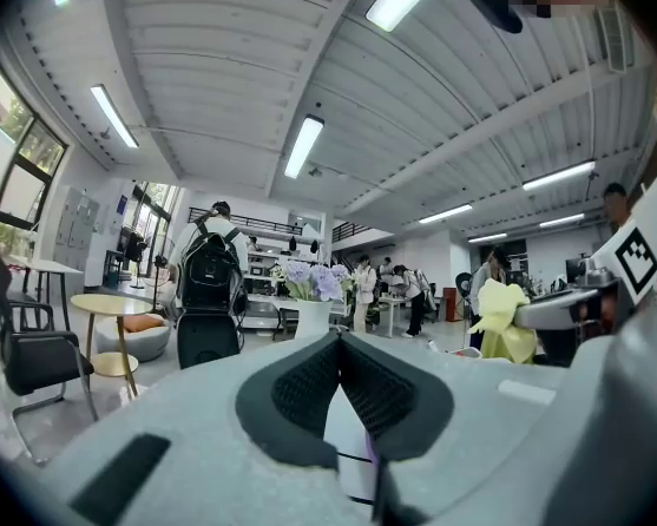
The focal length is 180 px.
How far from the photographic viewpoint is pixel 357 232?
5.245m

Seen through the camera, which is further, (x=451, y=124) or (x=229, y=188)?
(x=229, y=188)

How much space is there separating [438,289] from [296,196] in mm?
4316

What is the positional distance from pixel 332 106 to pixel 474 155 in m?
2.100

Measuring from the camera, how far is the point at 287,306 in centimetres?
256.9

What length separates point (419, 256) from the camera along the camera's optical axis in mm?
4754

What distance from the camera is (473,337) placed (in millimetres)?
1460

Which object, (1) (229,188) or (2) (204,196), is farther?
(2) (204,196)

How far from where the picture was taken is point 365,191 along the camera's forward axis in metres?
3.367

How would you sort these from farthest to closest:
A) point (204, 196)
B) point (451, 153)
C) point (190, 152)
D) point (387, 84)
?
point (204, 196)
point (190, 152)
point (451, 153)
point (387, 84)

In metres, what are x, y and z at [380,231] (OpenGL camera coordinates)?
(1.491, 0.891, -4.916)

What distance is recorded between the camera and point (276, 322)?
9.965 feet

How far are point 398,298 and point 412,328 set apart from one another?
2.158 ft

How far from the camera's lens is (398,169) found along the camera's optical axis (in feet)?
8.291

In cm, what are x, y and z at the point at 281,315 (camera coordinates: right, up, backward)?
(-68.5, -76.6, -253.4)

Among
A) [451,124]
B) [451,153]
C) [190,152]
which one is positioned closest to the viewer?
[451,124]

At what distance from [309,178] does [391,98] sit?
77.93 inches

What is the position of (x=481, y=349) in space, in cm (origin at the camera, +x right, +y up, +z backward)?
(146.6, -89.2, -132.0)

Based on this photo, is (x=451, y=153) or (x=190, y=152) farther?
(x=190, y=152)

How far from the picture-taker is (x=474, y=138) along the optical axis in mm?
1400

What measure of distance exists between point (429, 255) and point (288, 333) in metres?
4.119

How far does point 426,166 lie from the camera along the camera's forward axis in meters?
2.126

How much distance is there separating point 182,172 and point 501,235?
26.046ft
